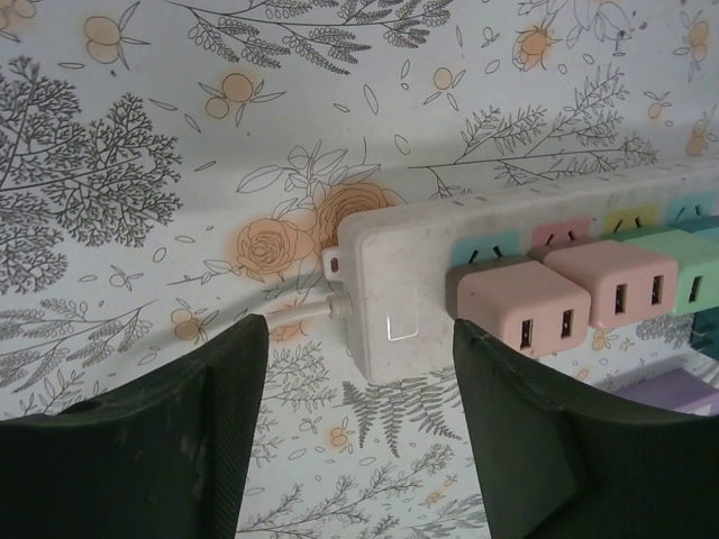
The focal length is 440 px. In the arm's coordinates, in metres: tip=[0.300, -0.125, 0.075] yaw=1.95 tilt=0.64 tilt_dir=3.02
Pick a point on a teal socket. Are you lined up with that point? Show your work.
Teal socket: at (694, 253)
Going straight down, the gripper lands at: (313, 268)
Offset right in the picture ≈ 0.150 m
Offset up in the picture ≈ 0.011 m
Picture right, in the arm's axes = (cos(yaw), sin(yaw)) = (cos(1.95), sin(1.95)) = (-0.370, 0.929)
Picture up, in the arm's axes = (-sin(yaw), cos(yaw)) = (-0.929, -0.370)
Move = offset right × picture right + offset up × picture up = 0.150 × (-0.370, 0.929) + 0.011 × (-0.929, -0.370) = (-0.066, 0.135) m
New position = tip + move = (0.300, -0.125) + (-0.066, 0.135) = (0.234, 0.010) m
Distance to move = √((-0.066)² + 0.135²) = 0.150 m
Lined up (within 0.02 m)? 0.150 ≥ 0.02, so no
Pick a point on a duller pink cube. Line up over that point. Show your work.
Duller pink cube: at (630, 281)
Going straight down, the gripper lands at: (313, 268)
Offset right in the picture ≈ 0.108 m
Offset up in the picture ≈ 0.006 m, ignoring height (the point only appears below the landing spot because of the viewpoint)
Picture right, in the arm's axes = (cos(yaw), sin(yaw)) = (cos(1.95), sin(1.95)) = (-0.370, 0.929)
Picture up, in the arm's axes = (-sin(yaw), cos(yaw)) = (-0.929, -0.370)
Move = offset right × picture right + offset up × picture up = 0.108 × (-0.370, 0.929) + 0.006 × (-0.929, -0.370) = (-0.046, 0.098) m
New position = tip + move = (0.300, -0.125) + (-0.046, 0.098) = (0.254, -0.027) m
Distance to move = √((-0.046)² + 0.098²) = 0.108 m
Lined up before moving (within 0.02 m)? 0.108 ≥ 0.02, so no
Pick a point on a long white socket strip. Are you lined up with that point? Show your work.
Long white socket strip: at (393, 253)
Going straight down, the gripper lands at: (313, 268)
Offset right in the picture ≈ 0.028 m
Offset up in the picture ≈ 0.014 m
Picture right, in the arm's axes = (cos(yaw), sin(yaw)) = (cos(1.95), sin(1.95)) = (-0.370, 0.929)
Picture up, in the arm's axes = (-sin(yaw), cos(yaw)) = (-0.929, -0.370)
Move = offset right × picture right + offset up × picture up = 0.028 × (-0.370, 0.929) + 0.014 × (-0.929, -0.370) = (-0.023, 0.021) m
New position = tip + move = (0.300, -0.125) + (-0.023, 0.021) = (0.277, -0.104) m
Distance to move = √((-0.023)² + 0.021²) = 0.031 m
Lined up (within 0.02 m)? 0.031 ≥ 0.02, so no
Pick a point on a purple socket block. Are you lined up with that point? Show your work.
Purple socket block: at (680, 392)
Going straight down, the gripper lands at: (313, 268)
Offset right in the picture ≈ 0.256 m
Offset up in the picture ≈ -0.116 m
Picture right, in the arm's axes = (cos(yaw), sin(yaw)) = (cos(1.95), sin(1.95)) = (-0.370, 0.929)
Picture up, in the arm's axes = (-sin(yaw), cos(yaw)) = (-0.929, -0.370)
Move = offset right × picture right + offset up × picture up = 0.256 × (-0.370, 0.929) + (-0.116) × (-0.929, -0.370) = (0.013, 0.281) m
New position = tip + move = (0.300, -0.125) + (0.013, 0.281) = (0.313, 0.156) m
Distance to move = √(0.013² + 0.281²) = 0.281 m
Lined up (within 0.02 m)? 0.281 ≥ 0.02, so no
